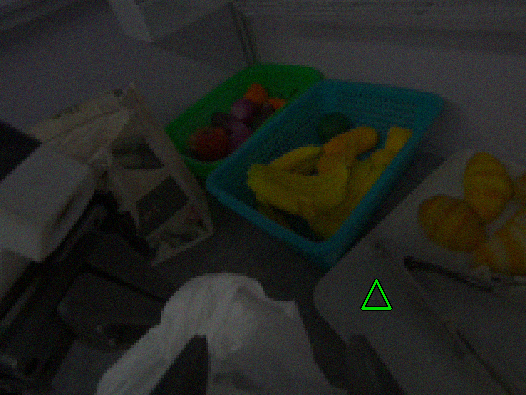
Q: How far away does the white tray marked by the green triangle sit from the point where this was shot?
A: About 39.5cm.
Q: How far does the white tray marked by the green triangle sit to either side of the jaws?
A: Right: 13.6cm.
